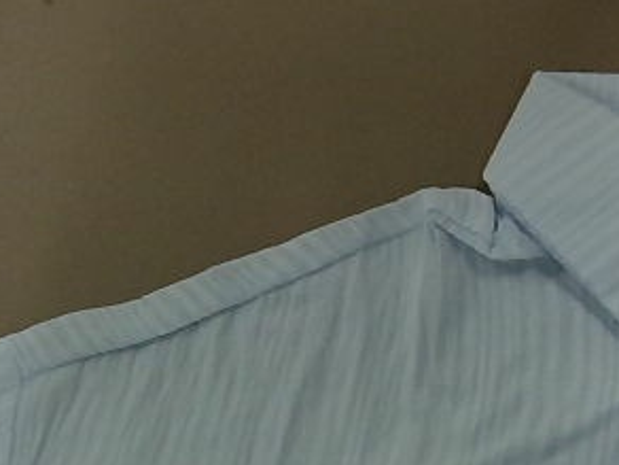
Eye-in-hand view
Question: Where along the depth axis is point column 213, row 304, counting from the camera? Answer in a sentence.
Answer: The range from the camera to point column 213, row 304 is 0.294 m.

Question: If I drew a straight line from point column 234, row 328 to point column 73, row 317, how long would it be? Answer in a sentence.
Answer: Taking depth into account, point column 234, row 328 and point column 73, row 317 are 0.053 m apart.

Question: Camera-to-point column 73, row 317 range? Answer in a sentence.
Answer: The distance between the lens and point column 73, row 317 is 0.304 m.

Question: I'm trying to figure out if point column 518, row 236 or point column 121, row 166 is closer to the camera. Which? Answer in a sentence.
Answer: When point column 518, row 236 and point column 121, row 166 are compared by distance to the camera, the closer is point column 518, row 236.

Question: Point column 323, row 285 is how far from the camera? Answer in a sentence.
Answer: The camera's distance to point column 323, row 285 comes out to 0.288 m.

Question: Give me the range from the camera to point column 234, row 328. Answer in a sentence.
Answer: The depth of point column 234, row 328 is 0.290 m.

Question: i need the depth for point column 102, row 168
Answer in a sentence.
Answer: The distance from the camera to point column 102, row 168 is 0.326 m.

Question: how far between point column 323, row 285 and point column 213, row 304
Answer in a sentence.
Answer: The real-world distance between point column 323, row 285 and point column 213, row 304 is approximately 0.034 m.

